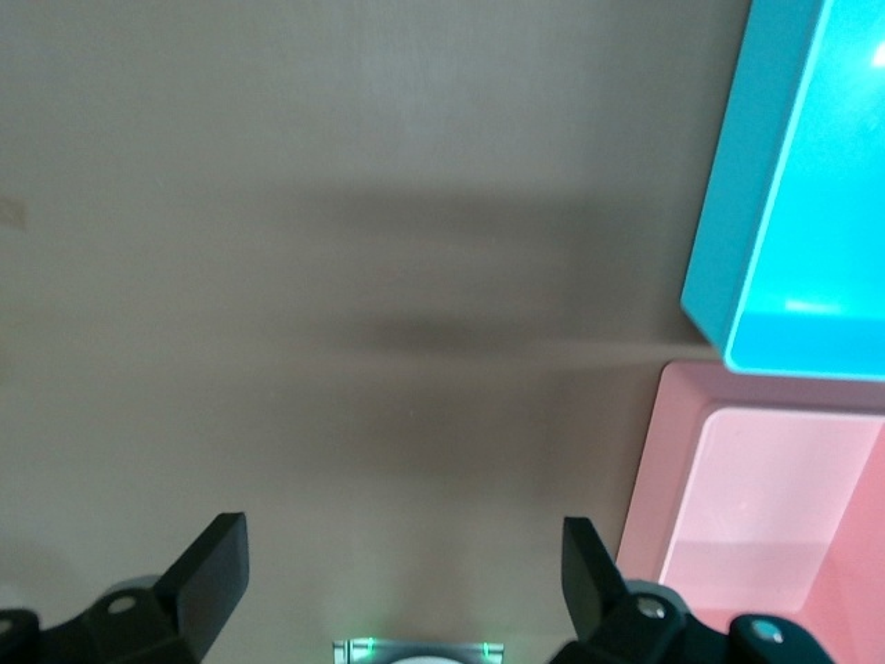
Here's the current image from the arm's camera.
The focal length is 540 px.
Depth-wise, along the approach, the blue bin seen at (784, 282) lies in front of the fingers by 29 centimetres.
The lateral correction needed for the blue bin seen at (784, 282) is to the right.
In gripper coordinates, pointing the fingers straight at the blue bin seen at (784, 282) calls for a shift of 30 centimetres right and 7 centimetres up.
